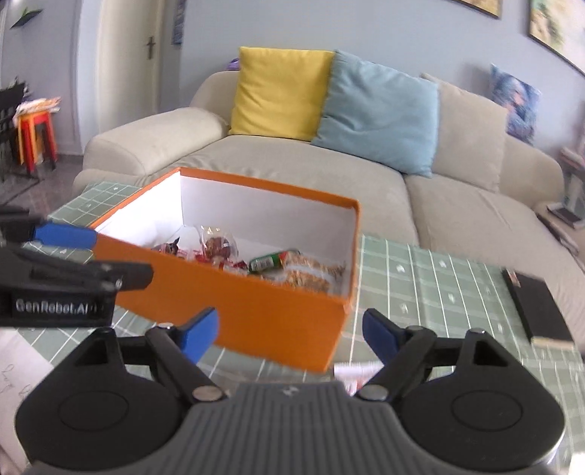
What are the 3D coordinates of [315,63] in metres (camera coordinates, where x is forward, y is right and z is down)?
(0.940, 0.088, -0.671)

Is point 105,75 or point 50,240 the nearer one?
point 50,240

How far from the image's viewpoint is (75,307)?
9.6 centimetres

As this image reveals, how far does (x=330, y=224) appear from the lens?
421 mm

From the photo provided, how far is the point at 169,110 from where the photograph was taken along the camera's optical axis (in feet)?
8.125

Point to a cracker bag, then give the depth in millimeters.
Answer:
(306,274), 316 millimeters

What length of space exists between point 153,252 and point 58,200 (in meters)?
1.822

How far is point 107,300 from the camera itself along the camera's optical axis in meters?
0.113

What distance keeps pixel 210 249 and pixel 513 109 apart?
4.729 ft

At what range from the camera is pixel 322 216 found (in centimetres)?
41.7

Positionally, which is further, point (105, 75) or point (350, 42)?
point (105, 75)

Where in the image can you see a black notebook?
(537, 312)

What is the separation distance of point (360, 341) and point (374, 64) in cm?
101.8

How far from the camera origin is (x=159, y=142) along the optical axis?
2.611 feet

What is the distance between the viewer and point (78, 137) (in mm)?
1666

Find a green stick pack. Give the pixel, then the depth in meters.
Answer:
(271, 261), 0.399 meters

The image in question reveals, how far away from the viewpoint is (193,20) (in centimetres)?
116.3

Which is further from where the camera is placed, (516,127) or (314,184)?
(516,127)

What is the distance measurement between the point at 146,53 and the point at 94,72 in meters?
0.744

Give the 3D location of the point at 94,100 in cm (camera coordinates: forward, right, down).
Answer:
(164.8, -158.1, -111.1)
